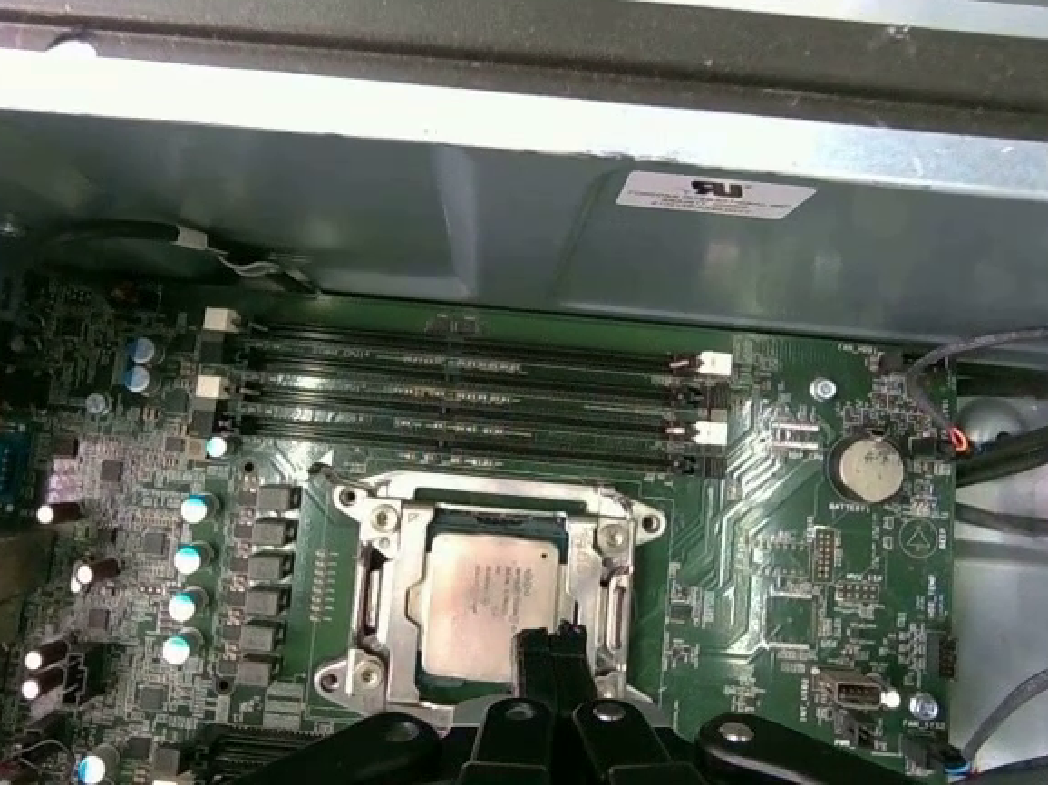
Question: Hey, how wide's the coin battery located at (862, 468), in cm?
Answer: I'd put it at 2.3 centimeters.

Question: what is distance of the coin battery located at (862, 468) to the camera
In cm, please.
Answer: It's 21.9 centimeters away.

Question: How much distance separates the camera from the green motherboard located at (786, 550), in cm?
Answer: Approximately 22.2 centimeters.

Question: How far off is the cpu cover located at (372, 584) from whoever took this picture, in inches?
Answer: Maybe 8.5 inches.

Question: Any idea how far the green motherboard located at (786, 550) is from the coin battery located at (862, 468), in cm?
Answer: approx 3.4 centimeters

